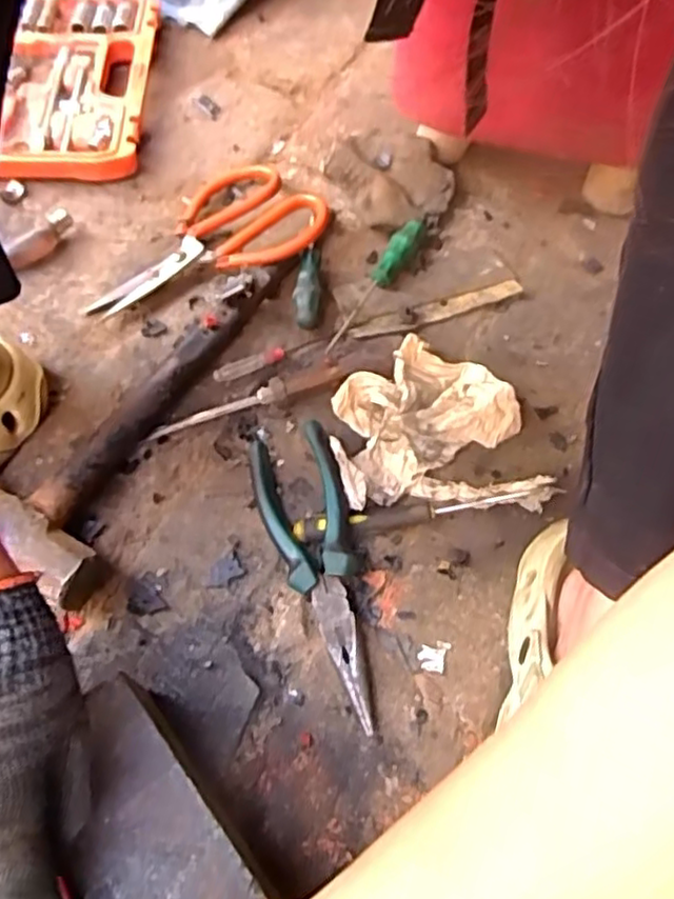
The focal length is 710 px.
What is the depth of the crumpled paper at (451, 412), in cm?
47.5
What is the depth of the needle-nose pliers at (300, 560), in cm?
42.4
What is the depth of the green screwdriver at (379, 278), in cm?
54.3
